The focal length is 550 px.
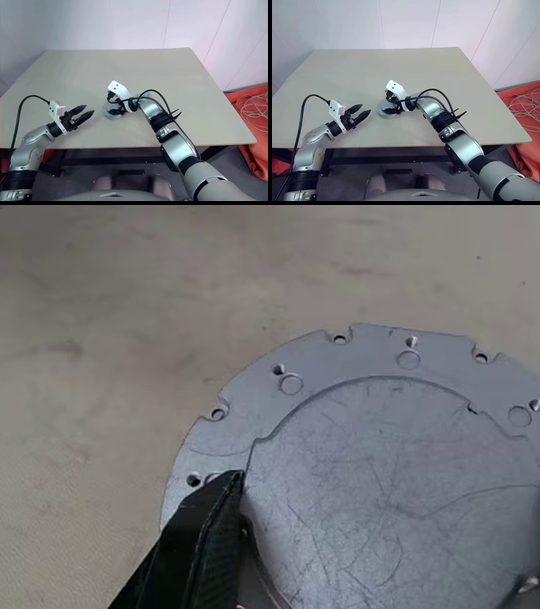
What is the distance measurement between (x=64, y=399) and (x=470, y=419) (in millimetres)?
108

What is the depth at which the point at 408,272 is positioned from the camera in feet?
0.534

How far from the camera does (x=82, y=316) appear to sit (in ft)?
0.549

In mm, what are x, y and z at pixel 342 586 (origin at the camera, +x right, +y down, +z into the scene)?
(12, 30, 90)

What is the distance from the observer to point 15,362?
16.2cm

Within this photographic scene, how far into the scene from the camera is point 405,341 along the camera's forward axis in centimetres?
11.2

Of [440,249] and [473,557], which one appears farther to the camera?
[440,249]

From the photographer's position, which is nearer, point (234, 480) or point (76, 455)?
point (234, 480)

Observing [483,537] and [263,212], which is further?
[263,212]

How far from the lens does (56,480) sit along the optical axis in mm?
145

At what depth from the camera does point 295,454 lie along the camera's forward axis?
0.103m

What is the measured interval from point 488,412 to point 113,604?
0.244 feet

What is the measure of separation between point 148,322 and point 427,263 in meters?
0.085

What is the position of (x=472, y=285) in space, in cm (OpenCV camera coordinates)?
(6.0, -3.6, 15.8)

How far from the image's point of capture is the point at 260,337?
159mm

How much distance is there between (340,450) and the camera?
10.2 centimetres

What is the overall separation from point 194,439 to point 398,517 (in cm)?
4.1

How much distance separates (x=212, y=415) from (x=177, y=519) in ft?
0.093

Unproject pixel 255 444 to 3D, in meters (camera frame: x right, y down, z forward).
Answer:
(-0.003, 0.007, 0.105)

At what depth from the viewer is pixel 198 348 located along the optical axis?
0.159m

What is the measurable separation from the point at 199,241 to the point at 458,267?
0.265 ft
